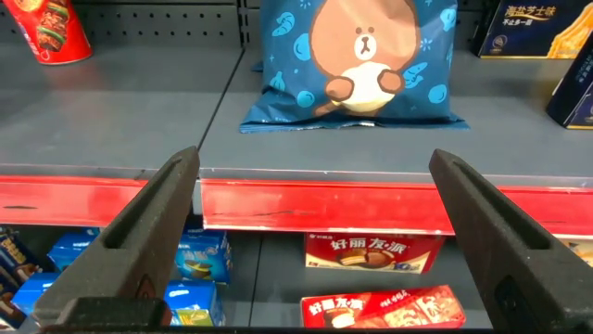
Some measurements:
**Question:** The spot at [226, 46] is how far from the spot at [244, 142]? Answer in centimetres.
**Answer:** 26.1 centimetres.

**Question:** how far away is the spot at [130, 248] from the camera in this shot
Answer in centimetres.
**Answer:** 7.5 centimetres.

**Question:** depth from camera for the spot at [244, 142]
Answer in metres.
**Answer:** 0.274 metres.

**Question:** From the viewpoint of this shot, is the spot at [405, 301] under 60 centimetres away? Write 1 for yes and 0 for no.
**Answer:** 1

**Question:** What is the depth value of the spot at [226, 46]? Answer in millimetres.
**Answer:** 468 millimetres.

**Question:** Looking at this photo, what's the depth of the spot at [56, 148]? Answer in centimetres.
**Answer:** 26.5 centimetres.

